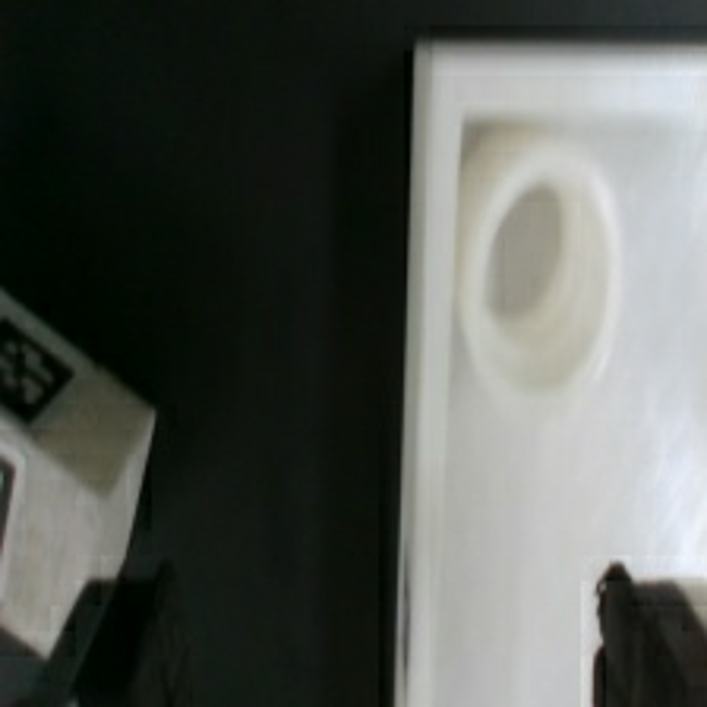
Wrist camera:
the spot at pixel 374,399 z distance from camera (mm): 141
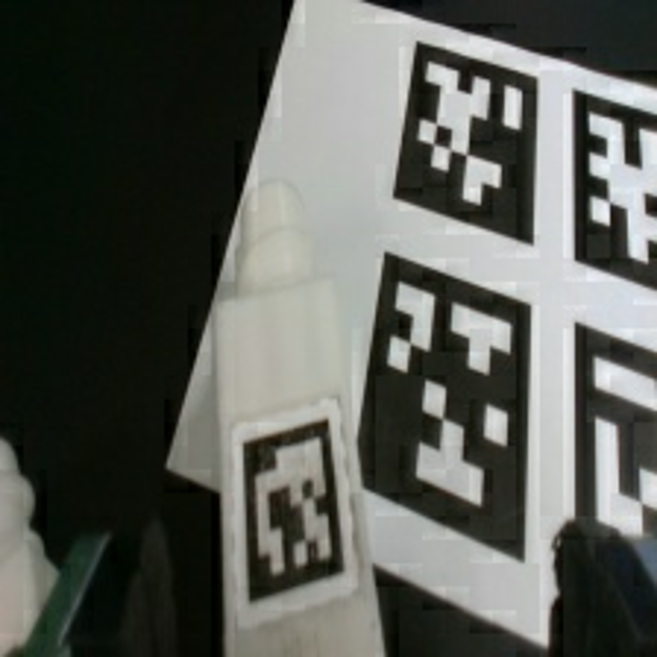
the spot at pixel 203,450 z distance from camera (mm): 134
